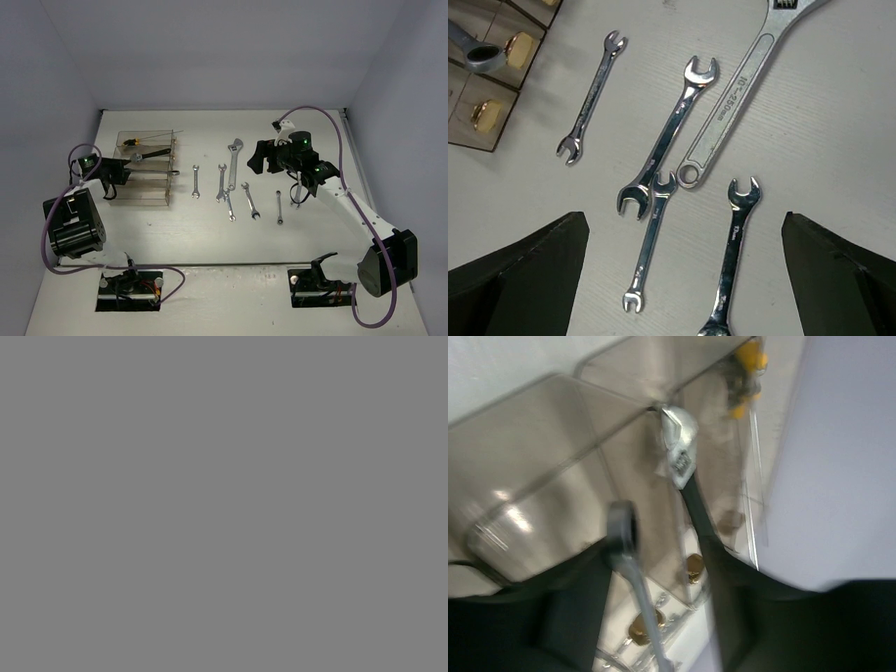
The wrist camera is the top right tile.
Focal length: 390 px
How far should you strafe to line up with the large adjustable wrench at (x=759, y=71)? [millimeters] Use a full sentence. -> The left-right offset of the large adjustable wrench at (x=759, y=71) with respect to the end effector is 67 mm to the right.
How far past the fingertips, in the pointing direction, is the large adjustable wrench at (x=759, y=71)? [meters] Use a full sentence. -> Projected onto the approach axis, the distance from the fingertips to the large adjustable wrench at (x=759, y=71) comes to 0.207 m.
